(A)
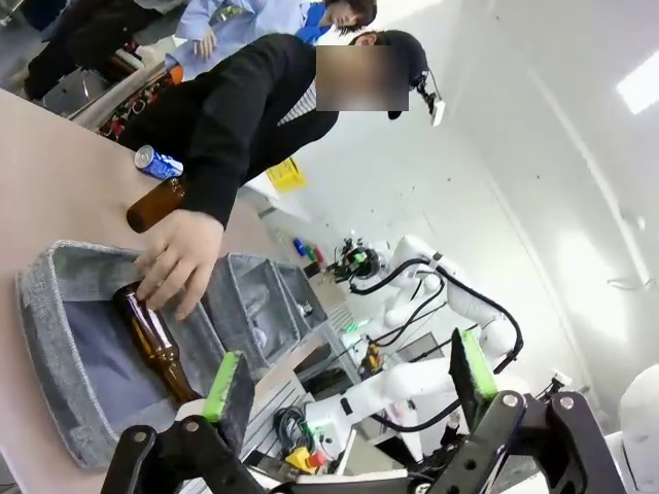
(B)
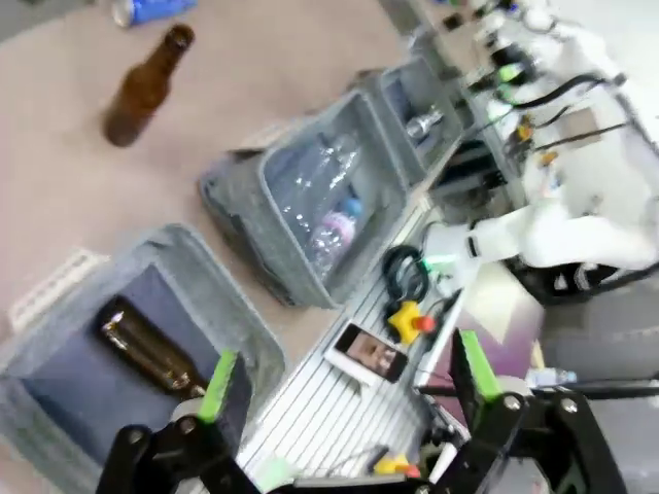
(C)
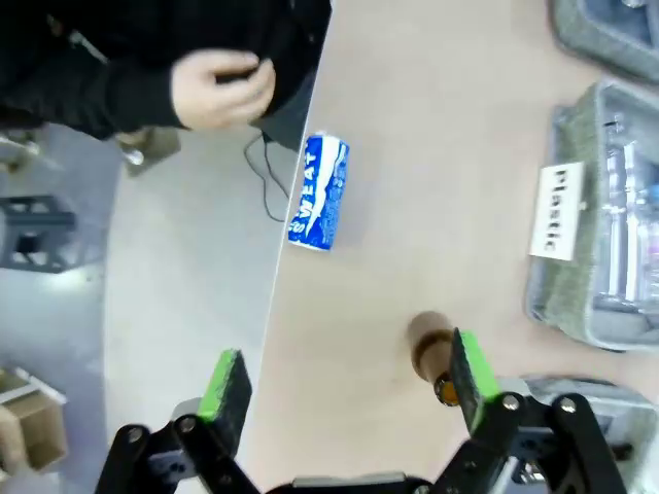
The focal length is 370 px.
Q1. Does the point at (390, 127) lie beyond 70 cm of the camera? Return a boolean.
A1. false

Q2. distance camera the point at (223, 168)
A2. That's 141 cm.

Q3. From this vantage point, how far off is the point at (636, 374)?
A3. Somewhere near 38 cm.

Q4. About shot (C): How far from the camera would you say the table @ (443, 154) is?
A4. I'd say 42 cm.

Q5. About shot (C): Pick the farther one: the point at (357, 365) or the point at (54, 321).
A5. The point at (54, 321) is further.

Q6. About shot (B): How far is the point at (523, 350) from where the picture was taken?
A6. 110 cm.

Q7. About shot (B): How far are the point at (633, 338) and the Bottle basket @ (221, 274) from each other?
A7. The distance is about 326 cm.

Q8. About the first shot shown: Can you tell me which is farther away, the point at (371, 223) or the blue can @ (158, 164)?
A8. Probably the point at (371, 223).

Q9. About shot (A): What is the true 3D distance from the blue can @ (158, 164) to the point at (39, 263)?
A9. 50 cm or so.

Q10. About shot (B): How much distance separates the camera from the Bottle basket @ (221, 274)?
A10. The camera is 38 cm from the Bottle basket @ (221, 274).

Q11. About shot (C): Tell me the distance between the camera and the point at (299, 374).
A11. Close to 46 cm.

